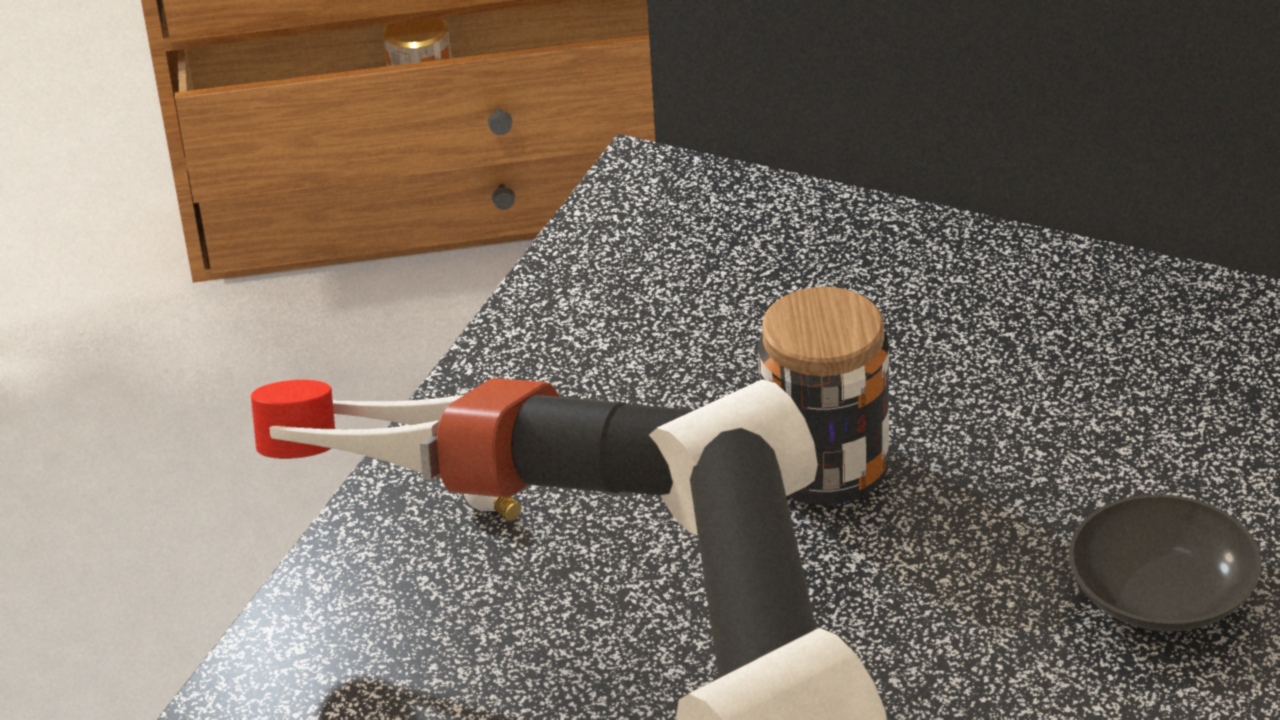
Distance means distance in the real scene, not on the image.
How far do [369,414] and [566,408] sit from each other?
0.164 metres

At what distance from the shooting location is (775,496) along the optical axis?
5.318 ft

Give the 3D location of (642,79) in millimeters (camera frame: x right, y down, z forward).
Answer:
(3, -310, 3290)

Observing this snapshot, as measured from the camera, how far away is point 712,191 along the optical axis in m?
2.259

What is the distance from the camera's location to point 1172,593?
188.8cm

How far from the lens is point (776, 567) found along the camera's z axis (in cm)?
151.4

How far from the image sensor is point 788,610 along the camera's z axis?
4.800ft

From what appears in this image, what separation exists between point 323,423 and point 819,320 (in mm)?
329

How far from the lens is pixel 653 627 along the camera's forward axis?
1893 millimetres

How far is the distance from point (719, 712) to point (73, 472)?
1.985 meters

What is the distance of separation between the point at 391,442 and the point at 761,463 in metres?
0.254

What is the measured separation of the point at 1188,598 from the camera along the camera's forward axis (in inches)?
74.14

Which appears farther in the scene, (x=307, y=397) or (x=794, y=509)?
(x=794, y=509)

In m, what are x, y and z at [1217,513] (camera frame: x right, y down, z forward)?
(0.370, 0.098, 1.908)

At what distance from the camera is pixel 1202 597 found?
1.883 metres

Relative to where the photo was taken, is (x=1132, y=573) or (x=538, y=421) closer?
(x=538, y=421)
